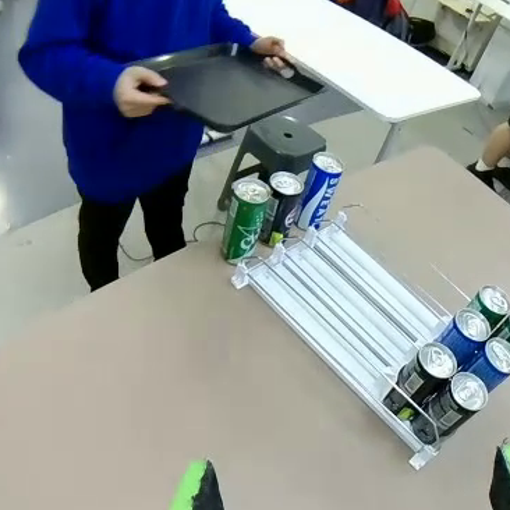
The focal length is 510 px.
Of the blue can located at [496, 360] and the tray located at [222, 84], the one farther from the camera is the tray.
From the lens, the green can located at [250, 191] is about 67.0 cm away.
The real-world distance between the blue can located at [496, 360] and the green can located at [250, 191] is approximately 39.5 cm.
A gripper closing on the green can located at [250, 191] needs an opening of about 4.7 cm.
